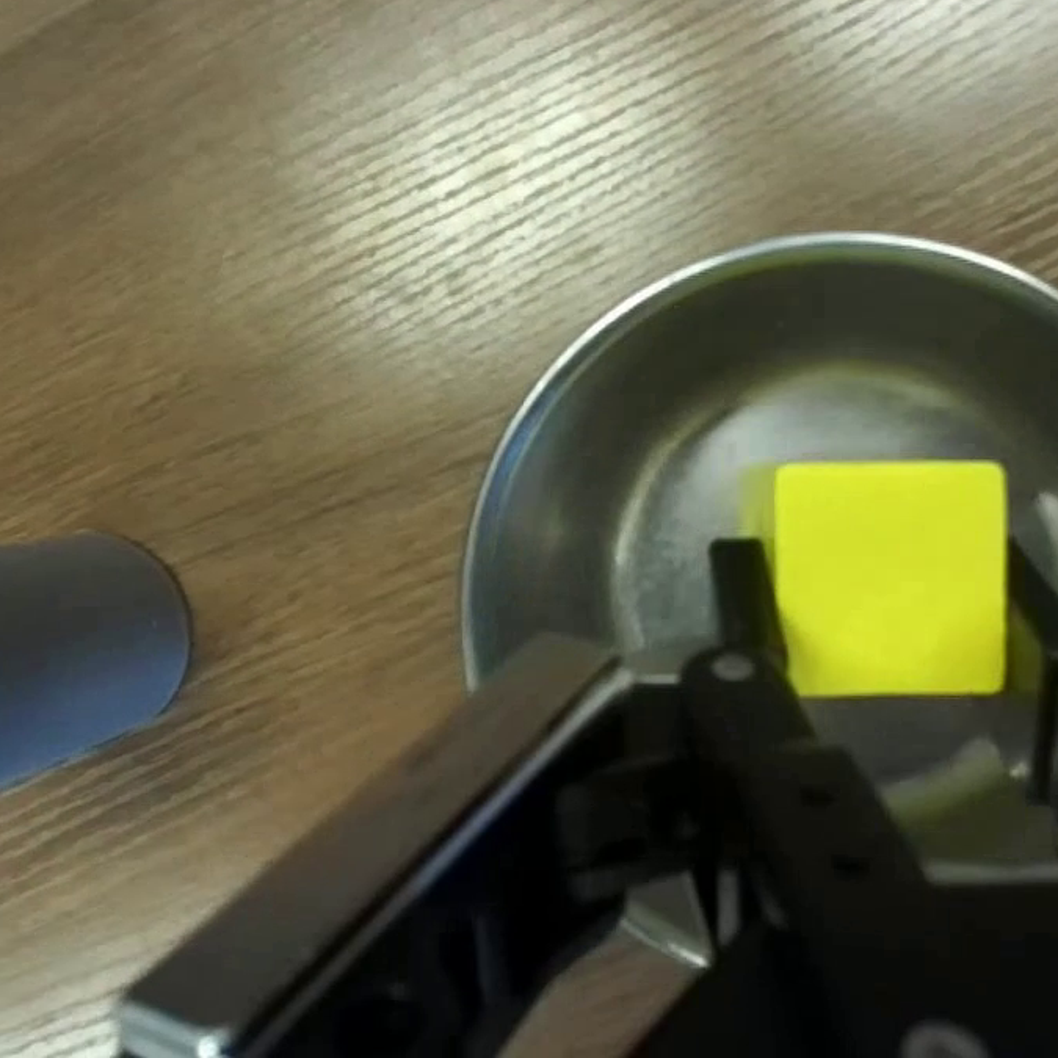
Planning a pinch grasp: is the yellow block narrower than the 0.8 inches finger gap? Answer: No.
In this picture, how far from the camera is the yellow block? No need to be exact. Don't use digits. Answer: Six inches.
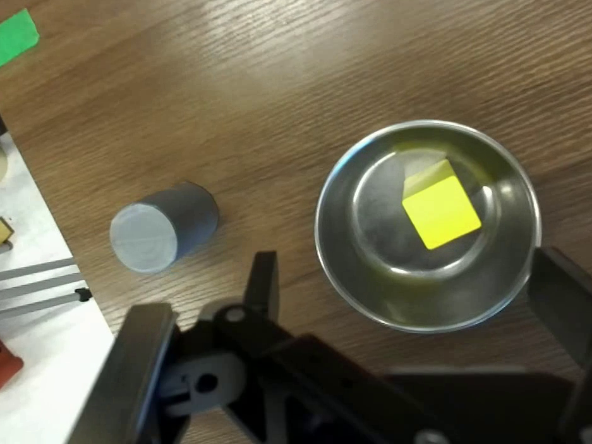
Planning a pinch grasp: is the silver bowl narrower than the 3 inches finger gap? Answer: No.
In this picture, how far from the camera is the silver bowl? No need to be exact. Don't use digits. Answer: Twelve inches.
